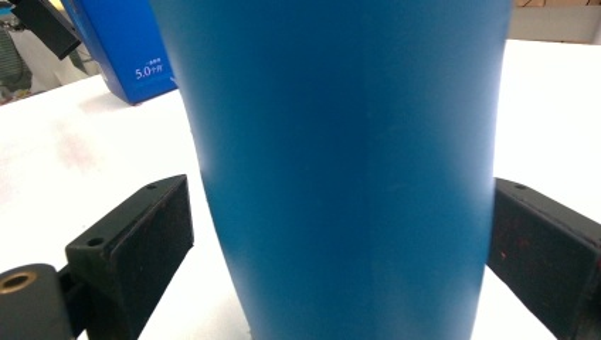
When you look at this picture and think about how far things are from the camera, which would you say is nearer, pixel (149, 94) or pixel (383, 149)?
pixel (383, 149)

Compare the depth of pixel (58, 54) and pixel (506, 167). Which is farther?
pixel (58, 54)

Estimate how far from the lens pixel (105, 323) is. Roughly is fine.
6 cm

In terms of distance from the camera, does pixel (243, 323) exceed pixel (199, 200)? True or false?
false

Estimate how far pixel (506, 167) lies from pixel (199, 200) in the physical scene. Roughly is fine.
19 cm

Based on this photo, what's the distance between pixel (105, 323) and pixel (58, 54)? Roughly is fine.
26 cm

